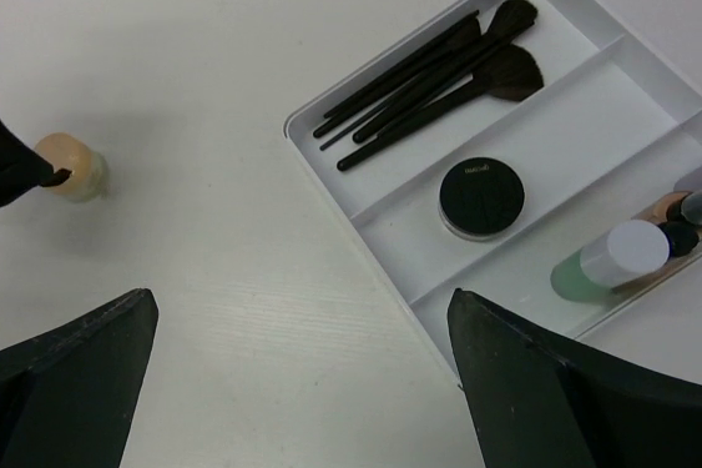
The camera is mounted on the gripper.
Is the black round pot at <480, 197> positioned to the left or right of the gripper in this frame? Answer in JSON. -> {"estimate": "right"}
How far off are the gripper fingertips from the tan bottle at <663, 206> in millimeters? Answer in JSON. -> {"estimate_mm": 298}
would 51 millimeters of forward travel leave the gripper short of the green bottle at <601, 265>
Answer in JSON. -> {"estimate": true}
Q: how far are the fingertips from the white tray at <403, 271> in millimeters? Answer in JSON. -> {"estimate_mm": 263}
Going 90 millimeters along the direction the fingers point: short of the black round pot at <480, 197> still? Answer in JSON. -> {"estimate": true}
Based on this wrist cam shot, is the green bottle at <601, 265> left of where the TCP is now? Answer in JSON. -> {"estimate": false}
